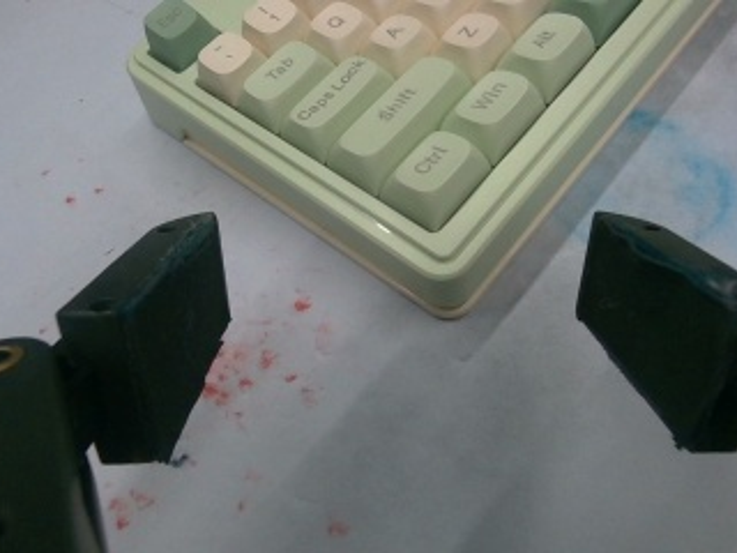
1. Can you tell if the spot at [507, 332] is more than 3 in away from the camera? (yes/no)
Yes
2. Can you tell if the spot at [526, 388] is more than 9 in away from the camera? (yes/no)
No
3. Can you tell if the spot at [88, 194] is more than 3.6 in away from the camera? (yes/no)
Yes
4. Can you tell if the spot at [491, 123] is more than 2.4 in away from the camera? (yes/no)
Yes
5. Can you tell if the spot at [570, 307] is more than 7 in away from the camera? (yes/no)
No
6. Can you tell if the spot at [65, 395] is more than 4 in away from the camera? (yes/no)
No
